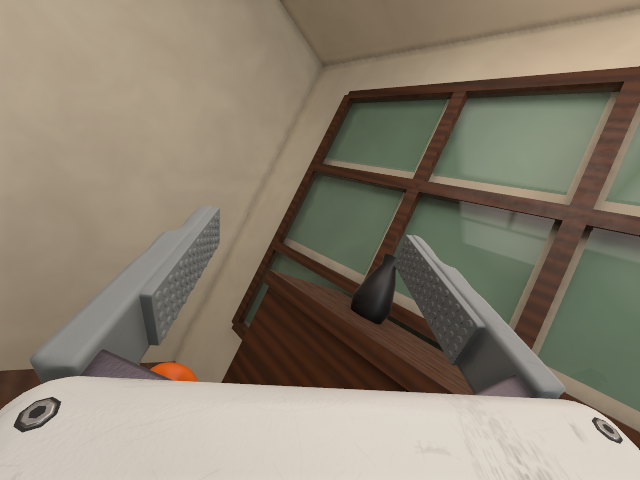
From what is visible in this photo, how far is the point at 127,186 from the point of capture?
1499 millimetres

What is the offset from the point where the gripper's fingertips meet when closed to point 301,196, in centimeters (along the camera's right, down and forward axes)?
(-12.3, -29.7, 158.5)

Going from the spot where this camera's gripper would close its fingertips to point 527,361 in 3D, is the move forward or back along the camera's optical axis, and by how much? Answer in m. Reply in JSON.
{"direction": "back", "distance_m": 0.070}

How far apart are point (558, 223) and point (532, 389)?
1.197 m

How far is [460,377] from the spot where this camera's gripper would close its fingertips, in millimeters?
756

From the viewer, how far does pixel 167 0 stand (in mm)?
1369

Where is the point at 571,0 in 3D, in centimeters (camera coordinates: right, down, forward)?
(109.3, -104.1, 109.8)

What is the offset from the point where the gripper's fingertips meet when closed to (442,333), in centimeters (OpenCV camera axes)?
(5.4, 4.0, -4.1)

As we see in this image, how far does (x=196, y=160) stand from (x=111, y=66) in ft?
1.952

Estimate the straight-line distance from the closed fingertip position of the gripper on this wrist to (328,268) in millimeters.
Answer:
1269

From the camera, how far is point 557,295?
0.898 metres

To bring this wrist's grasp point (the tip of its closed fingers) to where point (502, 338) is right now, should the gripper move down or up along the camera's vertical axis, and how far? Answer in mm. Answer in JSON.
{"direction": "down", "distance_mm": 33}

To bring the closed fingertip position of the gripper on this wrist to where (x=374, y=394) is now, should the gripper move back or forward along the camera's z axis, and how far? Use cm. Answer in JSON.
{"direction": "back", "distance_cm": 9.9}

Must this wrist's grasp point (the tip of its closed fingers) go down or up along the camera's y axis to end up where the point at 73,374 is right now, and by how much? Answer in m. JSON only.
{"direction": "down", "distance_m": 0.029}

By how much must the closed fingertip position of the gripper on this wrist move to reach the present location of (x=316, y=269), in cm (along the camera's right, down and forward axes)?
(-1.7, 17.0, 130.3)

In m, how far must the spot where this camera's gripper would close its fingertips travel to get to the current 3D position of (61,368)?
0.110

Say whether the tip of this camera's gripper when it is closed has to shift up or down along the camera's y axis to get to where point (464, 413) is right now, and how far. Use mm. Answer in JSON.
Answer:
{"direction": "down", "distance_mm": 32}

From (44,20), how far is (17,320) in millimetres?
1469

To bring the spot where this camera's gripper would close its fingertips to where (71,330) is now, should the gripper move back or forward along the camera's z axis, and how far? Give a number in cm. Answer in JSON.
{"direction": "back", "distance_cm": 8.8}

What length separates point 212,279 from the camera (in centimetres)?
208.9
